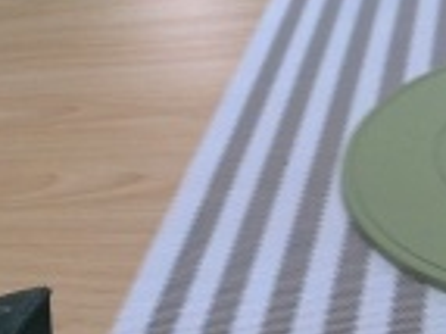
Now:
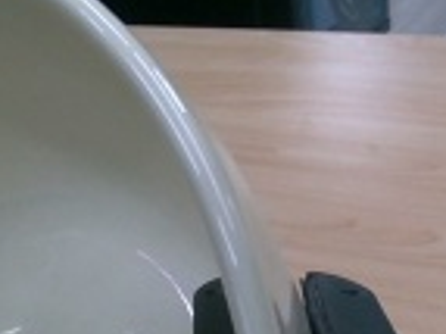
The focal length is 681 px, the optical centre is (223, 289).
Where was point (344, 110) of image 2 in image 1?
[12, 66]
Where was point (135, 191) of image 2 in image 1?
out of view
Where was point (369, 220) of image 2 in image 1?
[3, 172]
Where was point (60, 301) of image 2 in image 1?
out of view
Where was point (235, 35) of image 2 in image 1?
out of view
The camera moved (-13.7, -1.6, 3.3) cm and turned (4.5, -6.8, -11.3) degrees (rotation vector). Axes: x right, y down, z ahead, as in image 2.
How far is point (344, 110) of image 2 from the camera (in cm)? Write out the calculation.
Same point in image 1: (12, 66)
Lens distortion: small
Corrected for the turn = (12, 66) rotated by (-4.5, 6.8, 11.3) degrees = (141, 101)
Disparity in x = 141 - 344 = -203 px
Pixels from centre = 141 - 223 = -82 px
Depth = (focal length * move right - pixels from centre * move ahead) / disparity = (681 * (-13.7) - (-82) * 3.3) / (-203) = (-9329.7 - (-270.6)) / (-203) = -9059.1 / (-203) = 44.6 cm
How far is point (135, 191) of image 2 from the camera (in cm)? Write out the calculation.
Same point in image 1: out of view, so can't triangulate
Depth by eye ≈ 15.9 cm
